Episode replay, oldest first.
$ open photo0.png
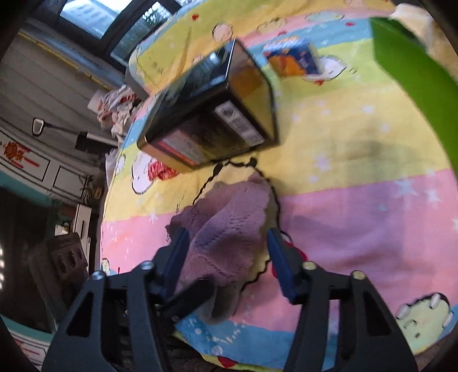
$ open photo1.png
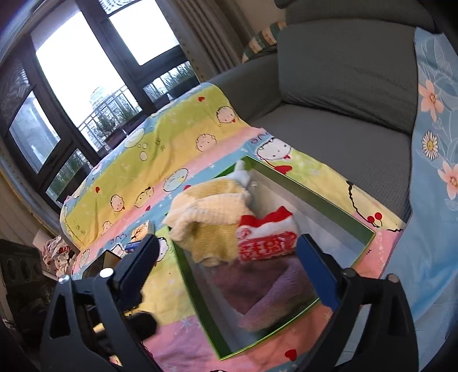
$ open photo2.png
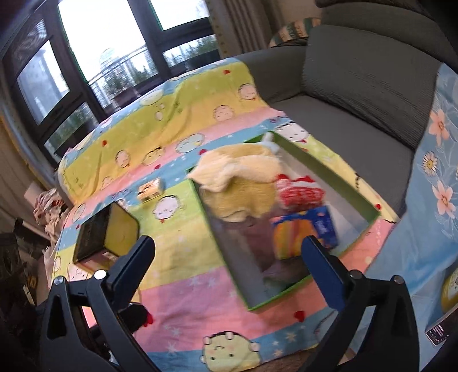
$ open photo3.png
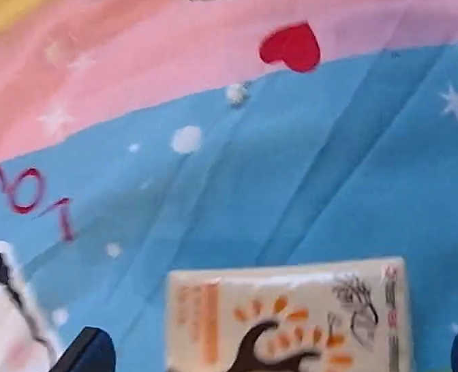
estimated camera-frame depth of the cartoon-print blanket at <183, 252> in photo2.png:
30 cm
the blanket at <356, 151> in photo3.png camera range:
14 cm
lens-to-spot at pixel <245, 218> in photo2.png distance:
24 cm
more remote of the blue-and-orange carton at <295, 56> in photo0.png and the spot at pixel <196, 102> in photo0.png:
the blue-and-orange carton at <295, 56> in photo0.png
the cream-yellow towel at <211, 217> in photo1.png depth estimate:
21 cm
